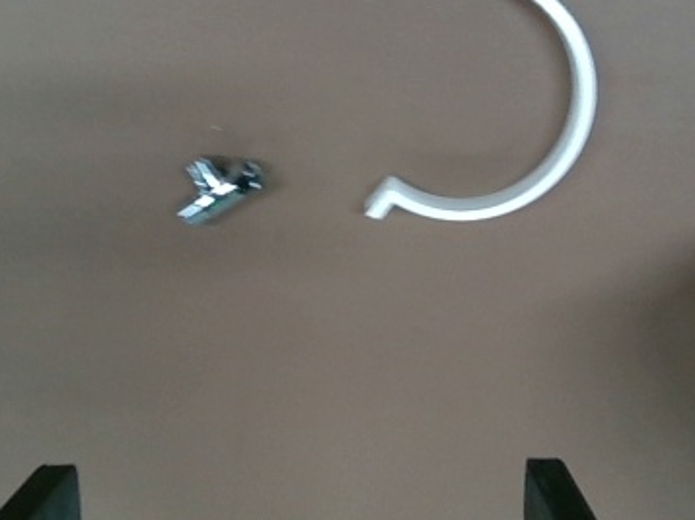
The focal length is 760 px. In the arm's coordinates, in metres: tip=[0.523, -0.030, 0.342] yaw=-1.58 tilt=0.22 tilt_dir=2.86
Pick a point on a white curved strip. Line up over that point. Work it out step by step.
White curved strip: at (394, 193)
Where the gripper would land: (368, 132)
Offset right in the image ≈ 0.016 m
Offset up in the image ≈ -0.038 m
Image right, in the arm's axes = (cos(yaw), sin(yaw)) = (cos(-1.58), sin(-1.58)) = (-0.009, -1.000)
Image up, in the arm's axes = (-sin(yaw), cos(yaw)) = (1.000, -0.009)
Move = offset right × image right + offset up × image up = 0.016 × (-0.009, -1.000) + (-0.038) × (1.000, -0.009) = (-0.038, -0.016) m
New position = tip + move = (0.523, -0.030) + (-0.038, -0.016) = (0.485, -0.046) m
Length of the move = √((-0.038)² + (-0.016)²) = 0.041 m
Lined up to begin with (within 0.02 m)? 0.041 ≥ 0.02, so no
